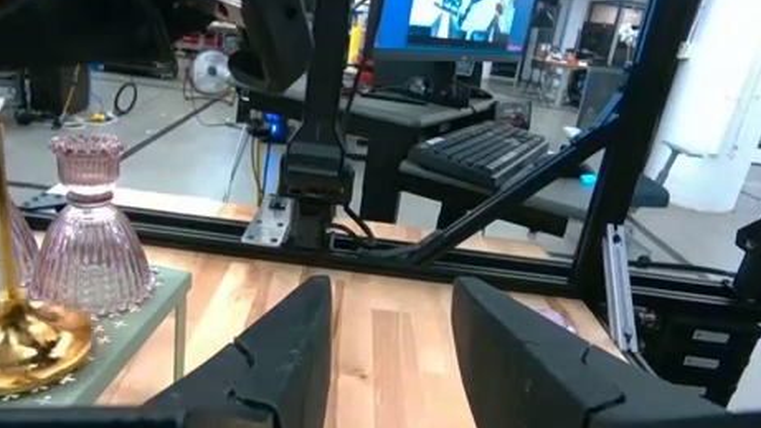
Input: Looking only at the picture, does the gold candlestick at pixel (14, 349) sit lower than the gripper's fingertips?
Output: Yes.
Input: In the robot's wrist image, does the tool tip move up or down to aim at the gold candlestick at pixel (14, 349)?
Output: Down.
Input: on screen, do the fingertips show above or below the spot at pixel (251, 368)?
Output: Above.
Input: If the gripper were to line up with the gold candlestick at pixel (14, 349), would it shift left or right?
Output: Left.
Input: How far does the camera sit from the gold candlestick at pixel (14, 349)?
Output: ~24.1 cm.
